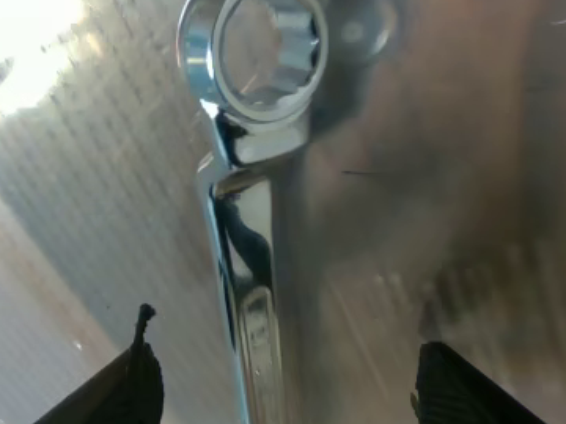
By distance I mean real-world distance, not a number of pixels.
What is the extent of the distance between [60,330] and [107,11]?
81 millimetres

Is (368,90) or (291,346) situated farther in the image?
(291,346)

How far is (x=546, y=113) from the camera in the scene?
7.6 centimetres

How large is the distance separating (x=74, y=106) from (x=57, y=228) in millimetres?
30

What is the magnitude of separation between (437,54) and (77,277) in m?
0.087

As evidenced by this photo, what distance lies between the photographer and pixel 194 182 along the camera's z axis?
0.094 metres

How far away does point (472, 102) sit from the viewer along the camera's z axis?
0.253 ft

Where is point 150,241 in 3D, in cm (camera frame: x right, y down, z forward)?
(-2.7, 0.6, 10.4)

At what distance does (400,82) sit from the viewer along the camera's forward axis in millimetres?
77

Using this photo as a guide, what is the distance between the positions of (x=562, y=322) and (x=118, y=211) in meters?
0.088

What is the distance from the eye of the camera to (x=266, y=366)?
0.105 metres

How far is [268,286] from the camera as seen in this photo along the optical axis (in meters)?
0.097

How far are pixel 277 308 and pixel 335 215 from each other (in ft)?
0.088

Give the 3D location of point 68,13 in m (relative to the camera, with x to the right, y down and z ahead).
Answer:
(-0.034, -0.032, 0.081)

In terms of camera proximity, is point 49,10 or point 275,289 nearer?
point 49,10

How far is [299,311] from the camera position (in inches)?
4.22

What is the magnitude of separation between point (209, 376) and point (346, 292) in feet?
0.146

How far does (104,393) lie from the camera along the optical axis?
7.5 cm

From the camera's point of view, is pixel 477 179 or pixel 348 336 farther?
pixel 348 336

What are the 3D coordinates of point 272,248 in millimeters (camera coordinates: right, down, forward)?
(-2, 7, 98)

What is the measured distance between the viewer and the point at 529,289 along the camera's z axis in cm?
9.4
